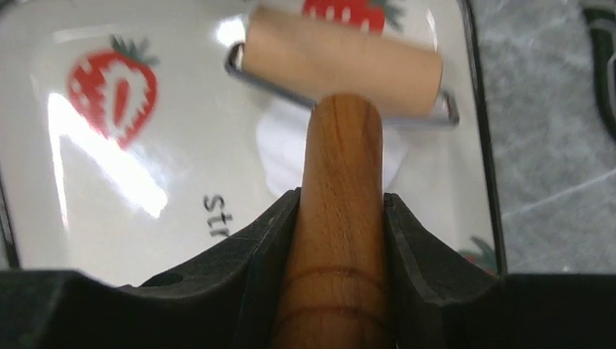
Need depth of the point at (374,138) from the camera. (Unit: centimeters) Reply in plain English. The point at (374,138) sits about 13.0 centimeters away.
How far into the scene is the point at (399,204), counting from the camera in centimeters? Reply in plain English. Looks like 12.6 centimeters.
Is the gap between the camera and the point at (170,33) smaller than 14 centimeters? nope
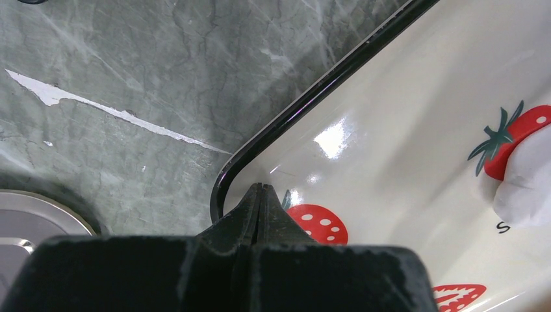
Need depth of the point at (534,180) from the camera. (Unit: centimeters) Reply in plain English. The point at (534,180) sits about 15.1 centimeters away.
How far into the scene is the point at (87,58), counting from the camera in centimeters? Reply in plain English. Looks like 11.8 centimeters.
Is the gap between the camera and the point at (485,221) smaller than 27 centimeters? yep
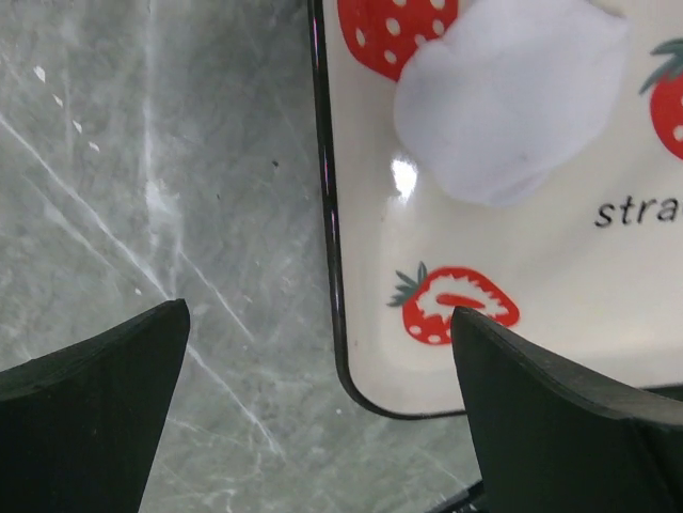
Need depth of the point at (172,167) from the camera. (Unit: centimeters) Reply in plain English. The point at (172,167) sits about 18.3 centimeters away.
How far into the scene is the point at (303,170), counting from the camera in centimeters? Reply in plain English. Looks like 18.7 centimeters.
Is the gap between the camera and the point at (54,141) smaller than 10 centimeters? nope
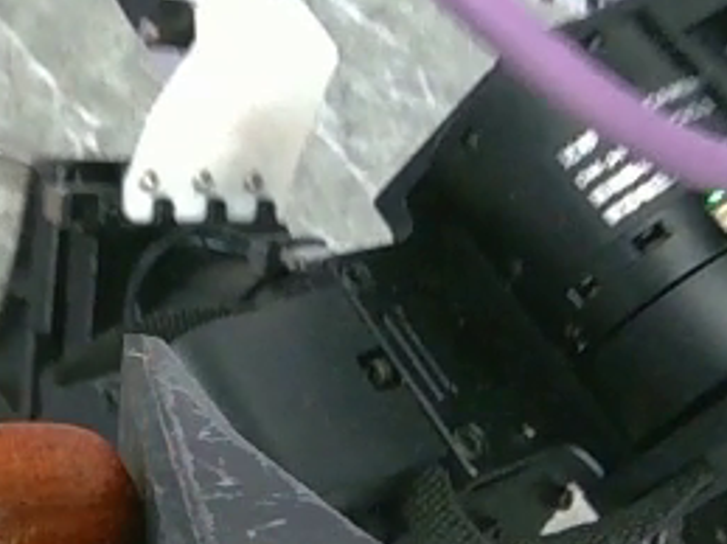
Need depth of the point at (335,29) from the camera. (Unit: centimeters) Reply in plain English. The point at (335,29) sits about 76.3 centimeters away.
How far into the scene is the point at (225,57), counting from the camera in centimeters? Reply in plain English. Looks like 32.6 centimeters.
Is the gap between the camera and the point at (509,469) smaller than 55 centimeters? yep
